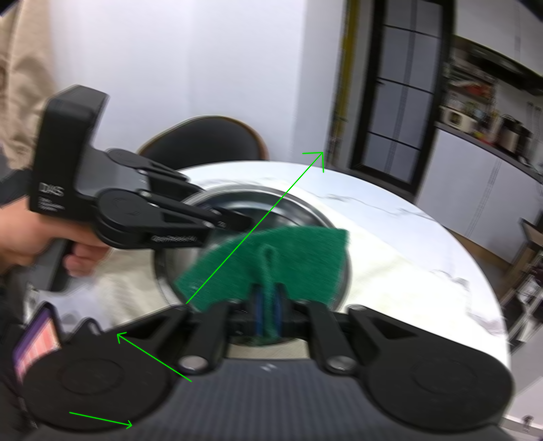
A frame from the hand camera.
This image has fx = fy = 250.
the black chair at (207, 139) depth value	68 cm
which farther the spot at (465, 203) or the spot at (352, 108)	The spot at (352, 108)
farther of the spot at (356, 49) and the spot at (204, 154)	The spot at (356, 49)
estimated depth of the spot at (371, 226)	32 cm
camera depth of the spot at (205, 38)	59 cm
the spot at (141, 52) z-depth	58 cm
